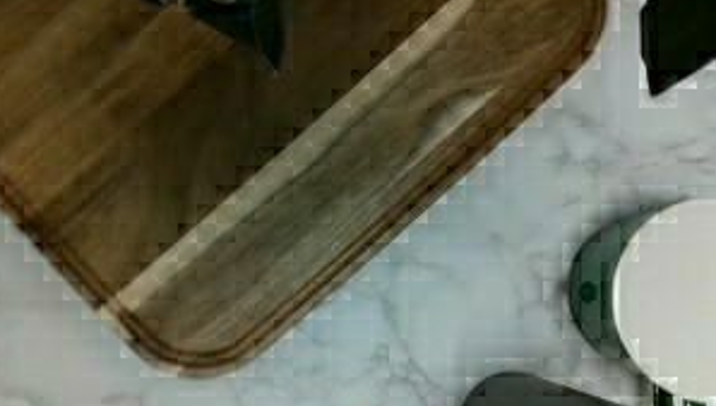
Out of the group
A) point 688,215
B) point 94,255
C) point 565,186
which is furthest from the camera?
point 565,186

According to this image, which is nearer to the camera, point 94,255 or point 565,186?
point 94,255

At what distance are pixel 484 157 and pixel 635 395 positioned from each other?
186mm

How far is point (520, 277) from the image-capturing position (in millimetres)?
497

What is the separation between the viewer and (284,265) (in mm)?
472

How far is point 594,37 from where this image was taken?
502 mm

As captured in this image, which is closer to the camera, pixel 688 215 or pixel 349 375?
pixel 688 215

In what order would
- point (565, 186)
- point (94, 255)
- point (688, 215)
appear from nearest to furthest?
point (688, 215) < point (94, 255) < point (565, 186)

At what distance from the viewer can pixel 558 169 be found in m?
0.503

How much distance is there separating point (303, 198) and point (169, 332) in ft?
0.397

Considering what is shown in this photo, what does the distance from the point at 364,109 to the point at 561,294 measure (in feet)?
0.585

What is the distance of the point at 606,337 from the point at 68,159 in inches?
13.72

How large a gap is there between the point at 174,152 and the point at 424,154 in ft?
0.529

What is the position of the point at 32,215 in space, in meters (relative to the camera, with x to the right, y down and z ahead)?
(-0.207, 0.008, 0.461)

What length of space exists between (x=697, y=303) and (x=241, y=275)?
0.265 metres

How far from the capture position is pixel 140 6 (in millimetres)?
479

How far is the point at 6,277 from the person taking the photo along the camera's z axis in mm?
470

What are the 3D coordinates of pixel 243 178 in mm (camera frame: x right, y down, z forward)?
(-73, -15, 472)

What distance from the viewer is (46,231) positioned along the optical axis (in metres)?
0.461

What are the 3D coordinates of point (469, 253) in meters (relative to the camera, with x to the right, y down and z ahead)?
(0.074, 0.033, 0.494)

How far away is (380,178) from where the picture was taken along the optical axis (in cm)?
48.2

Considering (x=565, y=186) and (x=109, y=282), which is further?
(x=565, y=186)

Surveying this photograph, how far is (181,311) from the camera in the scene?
464 millimetres
